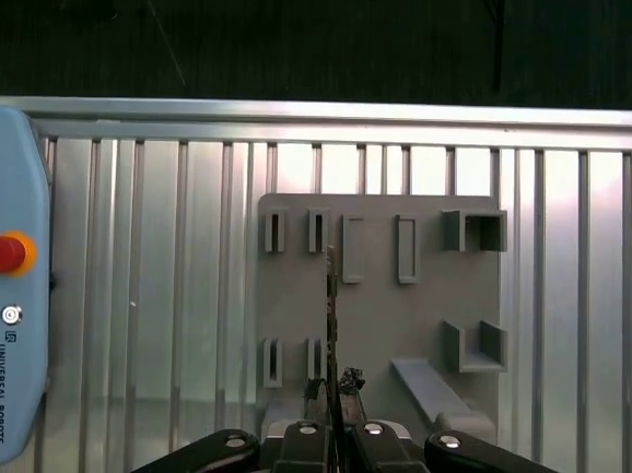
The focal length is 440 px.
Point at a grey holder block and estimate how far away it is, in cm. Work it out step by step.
Position in the image: (477, 350)
Edges: (443, 347), (506, 347)
Size in the image = 506 − 443 = 63 px
Actual size ≈ 5.0 cm
Depth = focal length × actual size / size in the image = 440 × 5.0 / 63 = 34.9 cm
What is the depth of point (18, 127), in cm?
35.1
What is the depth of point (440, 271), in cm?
37.3
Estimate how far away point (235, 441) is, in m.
0.11
